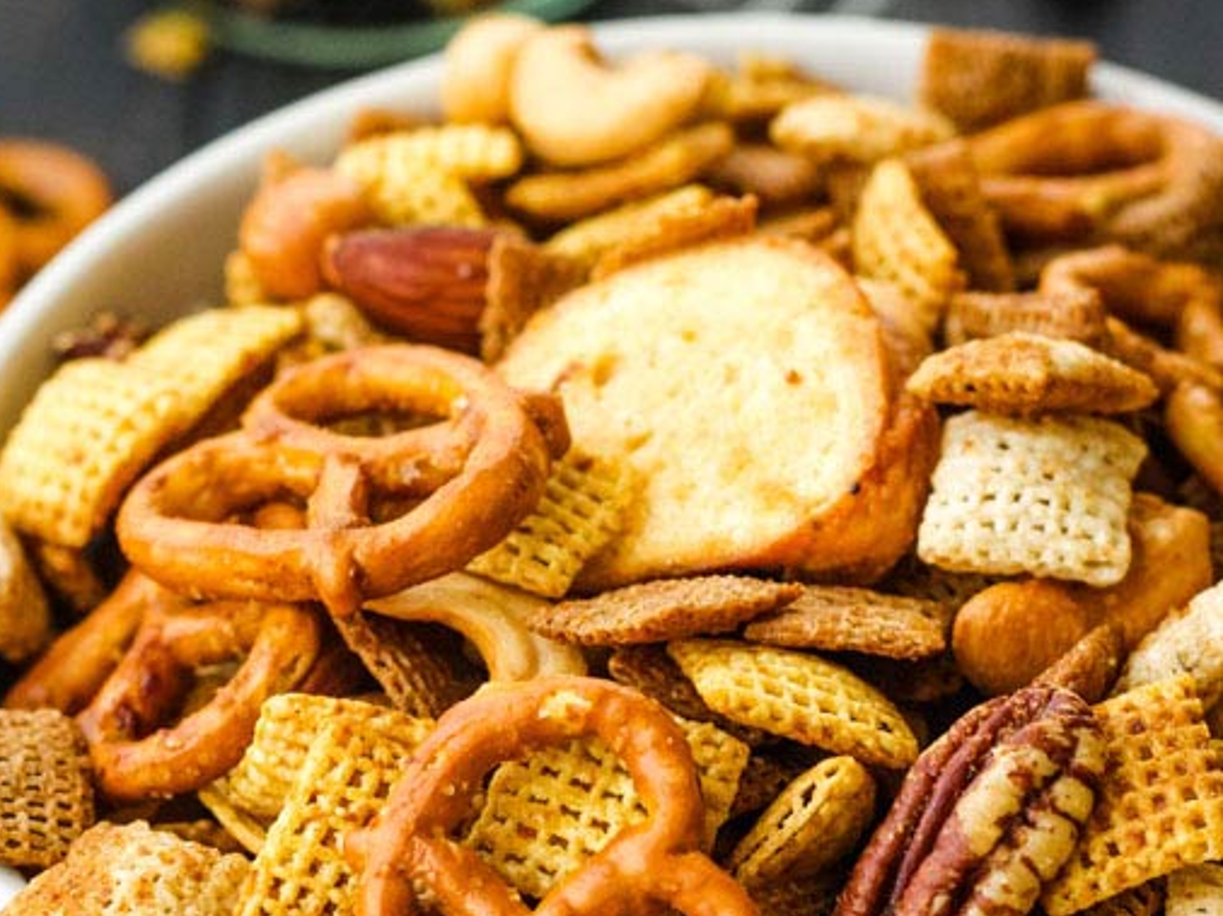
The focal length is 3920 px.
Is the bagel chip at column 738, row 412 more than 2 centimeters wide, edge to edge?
yes
